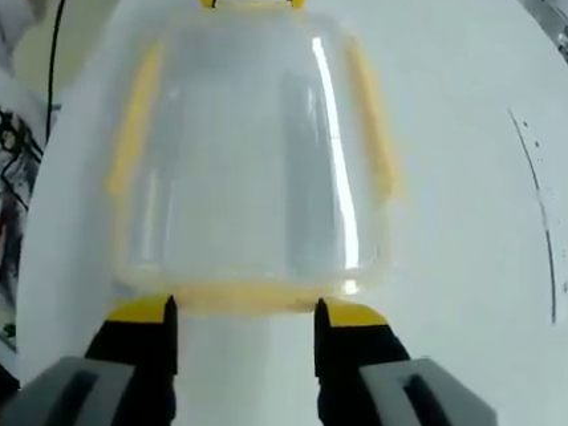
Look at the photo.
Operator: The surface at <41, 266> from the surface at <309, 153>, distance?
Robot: 24.9 centimeters.
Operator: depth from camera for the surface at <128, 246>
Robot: 18.4 centimeters.
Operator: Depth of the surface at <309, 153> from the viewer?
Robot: 22.2 centimeters.
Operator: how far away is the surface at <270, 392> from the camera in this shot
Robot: 16.6 centimeters.
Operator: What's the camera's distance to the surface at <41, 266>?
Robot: 16.8 centimeters.
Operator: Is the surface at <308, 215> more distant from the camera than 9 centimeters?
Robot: Yes.
